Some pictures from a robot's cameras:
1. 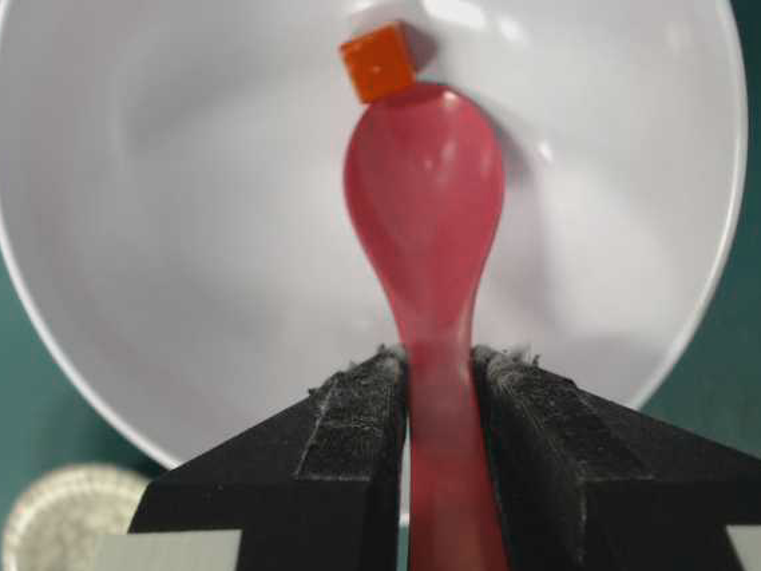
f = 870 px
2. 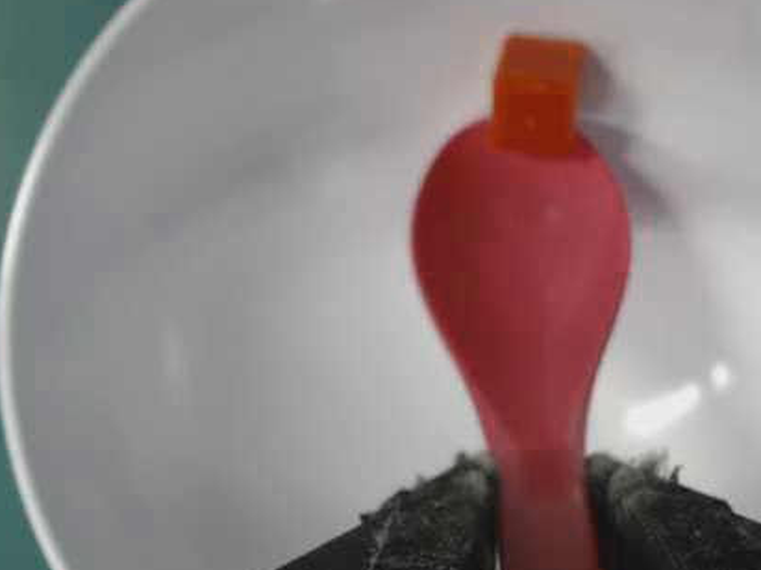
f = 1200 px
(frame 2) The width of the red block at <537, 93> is 0.6 in.
